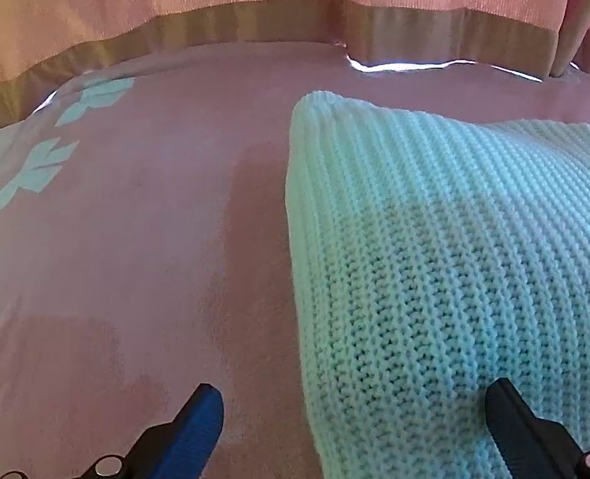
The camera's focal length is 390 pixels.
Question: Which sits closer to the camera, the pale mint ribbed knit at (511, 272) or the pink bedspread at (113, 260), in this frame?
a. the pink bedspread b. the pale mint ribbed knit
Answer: b.

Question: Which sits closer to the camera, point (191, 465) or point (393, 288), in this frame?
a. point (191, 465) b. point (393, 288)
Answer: a.

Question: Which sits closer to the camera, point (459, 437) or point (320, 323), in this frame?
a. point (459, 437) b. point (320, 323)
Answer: a.

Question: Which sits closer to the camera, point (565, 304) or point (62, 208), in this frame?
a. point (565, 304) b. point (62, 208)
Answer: a.

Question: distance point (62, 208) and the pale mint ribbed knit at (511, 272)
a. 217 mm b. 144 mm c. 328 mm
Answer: c.

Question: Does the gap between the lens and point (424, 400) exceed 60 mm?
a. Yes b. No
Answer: a.

